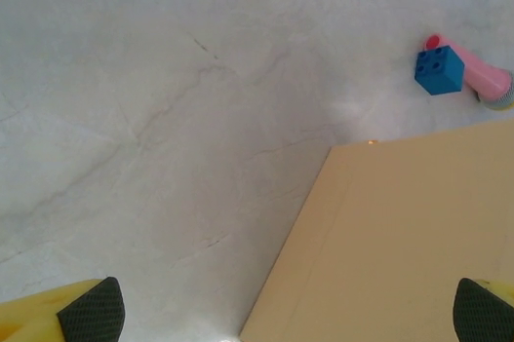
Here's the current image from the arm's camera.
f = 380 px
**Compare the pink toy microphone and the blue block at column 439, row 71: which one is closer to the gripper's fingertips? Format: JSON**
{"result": "blue block"}

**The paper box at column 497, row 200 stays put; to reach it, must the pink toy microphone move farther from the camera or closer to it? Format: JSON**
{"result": "closer"}

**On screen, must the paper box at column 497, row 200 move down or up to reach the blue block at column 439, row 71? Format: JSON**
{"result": "up"}

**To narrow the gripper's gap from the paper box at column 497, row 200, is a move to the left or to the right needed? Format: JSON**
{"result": "right"}

